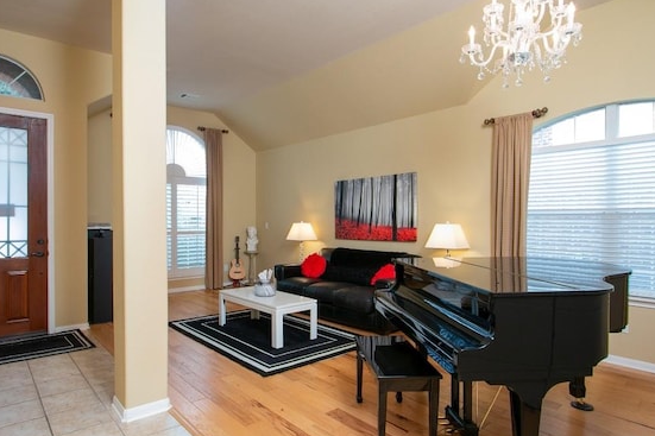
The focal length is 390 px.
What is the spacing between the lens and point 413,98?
4.97 meters

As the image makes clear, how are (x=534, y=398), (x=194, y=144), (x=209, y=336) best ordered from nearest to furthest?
(x=534, y=398), (x=209, y=336), (x=194, y=144)

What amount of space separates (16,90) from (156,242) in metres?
3.06

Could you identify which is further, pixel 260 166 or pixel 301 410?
pixel 260 166

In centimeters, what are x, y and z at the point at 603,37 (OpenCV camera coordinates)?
(248, -162, 371)

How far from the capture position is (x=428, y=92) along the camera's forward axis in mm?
4781

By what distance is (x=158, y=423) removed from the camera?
2.39 meters

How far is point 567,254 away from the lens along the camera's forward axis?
13.2 ft

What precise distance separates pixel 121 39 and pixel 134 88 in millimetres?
306

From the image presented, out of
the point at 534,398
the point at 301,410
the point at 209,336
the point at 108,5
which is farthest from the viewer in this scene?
the point at 209,336

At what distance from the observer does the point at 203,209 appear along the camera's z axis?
283 inches

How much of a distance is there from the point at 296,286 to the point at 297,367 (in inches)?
84.0

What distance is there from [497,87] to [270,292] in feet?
11.0

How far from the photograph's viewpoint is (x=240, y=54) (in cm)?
466

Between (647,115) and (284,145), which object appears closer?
(647,115)

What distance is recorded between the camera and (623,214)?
3726 millimetres

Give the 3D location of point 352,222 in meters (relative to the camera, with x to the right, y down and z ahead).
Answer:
(0.37, 0.07, 6.01)

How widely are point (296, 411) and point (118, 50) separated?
263cm

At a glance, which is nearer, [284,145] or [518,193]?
[518,193]

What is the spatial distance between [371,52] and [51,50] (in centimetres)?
354

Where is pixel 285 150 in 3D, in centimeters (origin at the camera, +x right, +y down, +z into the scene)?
(-78, -125, 725)

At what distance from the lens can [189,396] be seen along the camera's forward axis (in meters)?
2.78

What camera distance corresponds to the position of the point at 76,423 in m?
2.36
